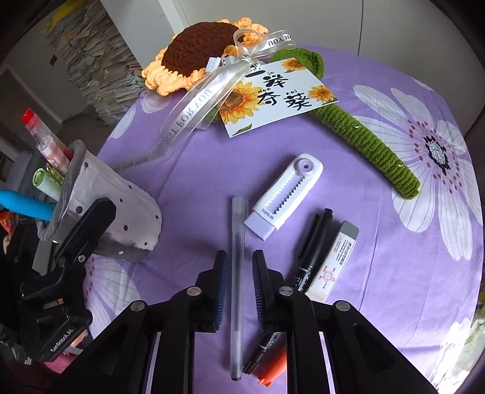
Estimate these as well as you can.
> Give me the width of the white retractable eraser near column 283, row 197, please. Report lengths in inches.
Close to 1.0 inches.
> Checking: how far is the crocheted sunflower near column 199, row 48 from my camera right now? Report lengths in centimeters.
That's 17.2 centimeters.
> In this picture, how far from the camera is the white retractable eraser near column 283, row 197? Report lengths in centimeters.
The depth is 13.4 centimeters.
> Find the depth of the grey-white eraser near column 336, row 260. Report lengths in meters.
I'd say 0.111 meters.
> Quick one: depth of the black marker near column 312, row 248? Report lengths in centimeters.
About 11.9 centimeters from the camera.
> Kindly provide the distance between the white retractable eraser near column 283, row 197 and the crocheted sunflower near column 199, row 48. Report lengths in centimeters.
Roughly 21.8 centimeters.
